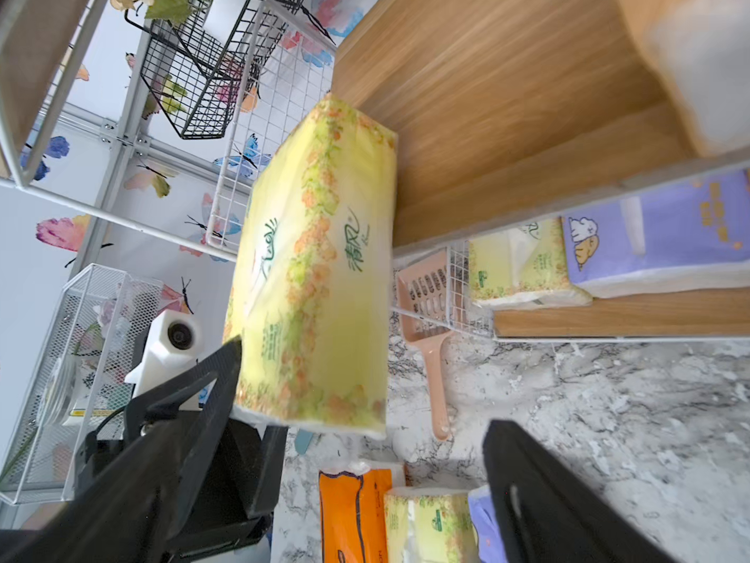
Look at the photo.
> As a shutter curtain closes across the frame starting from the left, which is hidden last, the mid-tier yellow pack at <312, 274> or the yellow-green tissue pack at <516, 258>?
the yellow-green tissue pack
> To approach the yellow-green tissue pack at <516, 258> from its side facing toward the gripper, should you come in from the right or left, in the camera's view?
left
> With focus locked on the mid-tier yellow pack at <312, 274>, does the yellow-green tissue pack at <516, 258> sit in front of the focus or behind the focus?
behind the focus
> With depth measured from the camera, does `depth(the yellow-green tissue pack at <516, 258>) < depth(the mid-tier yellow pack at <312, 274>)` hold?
no
